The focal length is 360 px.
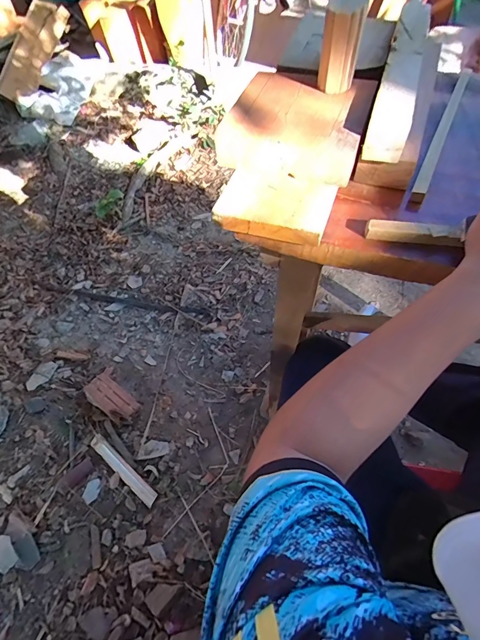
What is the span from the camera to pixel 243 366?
1259mm

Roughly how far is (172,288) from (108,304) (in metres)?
0.266

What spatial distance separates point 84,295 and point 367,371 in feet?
4.639

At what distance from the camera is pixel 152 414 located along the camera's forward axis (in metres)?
1.169

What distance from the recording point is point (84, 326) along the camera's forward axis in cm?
140.5

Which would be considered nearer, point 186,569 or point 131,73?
point 186,569

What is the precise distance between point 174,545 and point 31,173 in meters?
1.991

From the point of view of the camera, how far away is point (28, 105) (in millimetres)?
2253

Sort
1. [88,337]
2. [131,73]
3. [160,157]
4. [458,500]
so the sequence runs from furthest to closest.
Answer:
1. [131,73]
2. [160,157]
3. [88,337]
4. [458,500]

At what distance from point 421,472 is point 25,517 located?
1049 mm

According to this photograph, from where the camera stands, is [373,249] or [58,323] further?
[58,323]

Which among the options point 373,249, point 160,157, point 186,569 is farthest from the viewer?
point 160,157

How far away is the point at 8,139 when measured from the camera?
217.1 cm

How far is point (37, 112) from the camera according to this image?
225.1 cm

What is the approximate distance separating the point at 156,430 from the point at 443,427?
810 millimetres

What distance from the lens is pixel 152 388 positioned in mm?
1232

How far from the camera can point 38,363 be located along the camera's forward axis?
129.3 centimetres

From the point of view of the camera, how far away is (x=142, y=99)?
8.043ft

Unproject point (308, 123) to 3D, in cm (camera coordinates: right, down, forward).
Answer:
(7.2, -20.8, 37.8)

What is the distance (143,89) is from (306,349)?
99.16 inches

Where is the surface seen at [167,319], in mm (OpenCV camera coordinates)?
(-283, -3, 1389)

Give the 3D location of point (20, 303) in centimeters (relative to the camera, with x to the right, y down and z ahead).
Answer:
(-90.4, -6.8, 146.5)

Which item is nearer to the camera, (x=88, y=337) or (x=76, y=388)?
(x=76, y=388)
